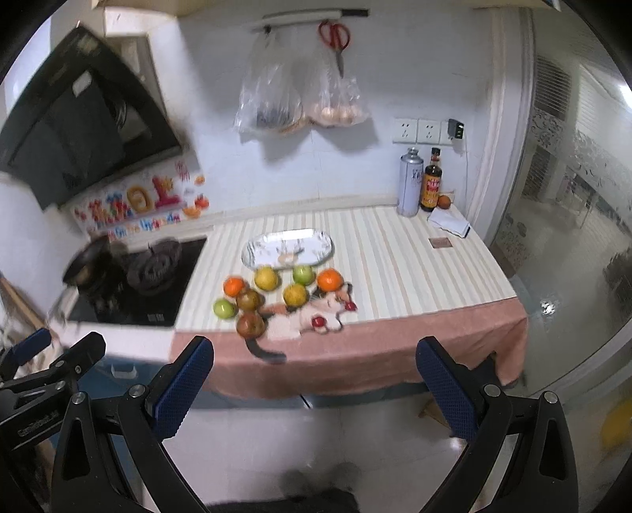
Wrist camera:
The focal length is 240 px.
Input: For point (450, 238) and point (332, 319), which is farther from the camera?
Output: point (450, 238)
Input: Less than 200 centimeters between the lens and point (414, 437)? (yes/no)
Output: yes
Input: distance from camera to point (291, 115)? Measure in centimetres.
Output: 57.8 centimeters
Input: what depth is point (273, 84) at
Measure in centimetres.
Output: 48.1 centimeters
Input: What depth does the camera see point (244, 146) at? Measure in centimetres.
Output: 70.4 centimeters
